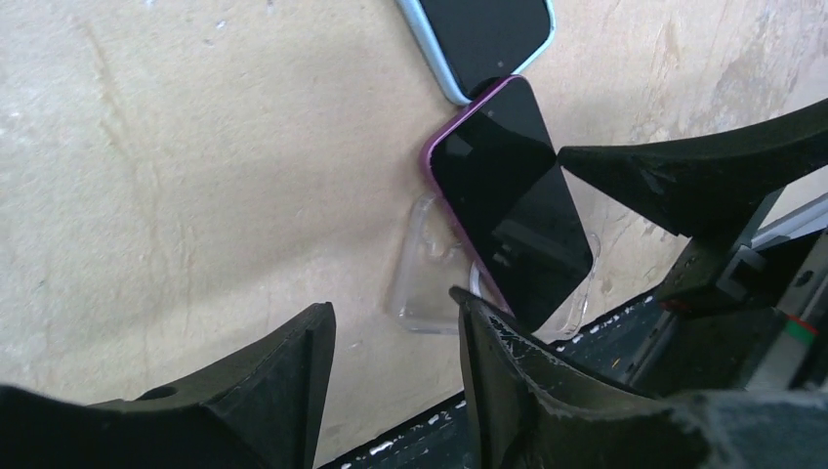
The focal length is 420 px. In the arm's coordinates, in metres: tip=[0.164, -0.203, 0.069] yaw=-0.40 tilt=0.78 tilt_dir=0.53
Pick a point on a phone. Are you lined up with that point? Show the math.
Phone: pixel (492, 173)
Where the gripper would land if it went straight down: (336, 264)
Gap right in the image ~ 0.077 m
Gap up in the image ~ 0.042 m
Image right, in the arm's axes = (cos(yaw), sin(yaw)) = (cos(-0.40), sin(-0.40)) = (0.921, -0.389)
Image up, in the arm's axes = (-sin(yaw), cos(yaw)) = (0.389, 0.921)
Move = gap right * image right + gap up * image up = 0.077 * (0.921, -0.389) + 0.042 * (0.389, 0.921) = (0.087, 0.009) m
Target = tip + move = (0.164, -0.203) + (0.087, 0.009) = (0.251, -0.194) m
Length of the move = sqrt(0.087**2 + 0.009**2) = 0.087 m
Lined up (within 0.02 m)? 0.087 >= 0.02, so no
